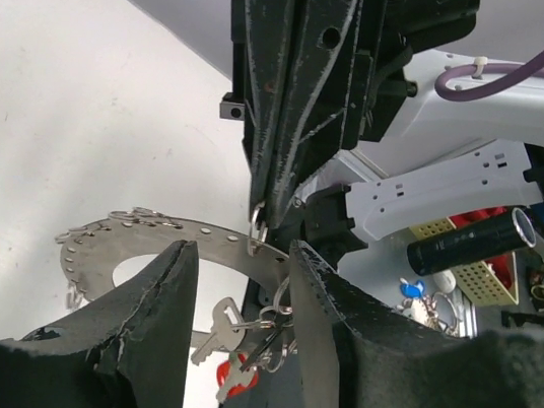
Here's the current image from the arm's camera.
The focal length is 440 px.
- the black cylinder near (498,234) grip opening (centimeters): 6.3
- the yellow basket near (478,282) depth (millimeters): 907
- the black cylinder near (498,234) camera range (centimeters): 73.2
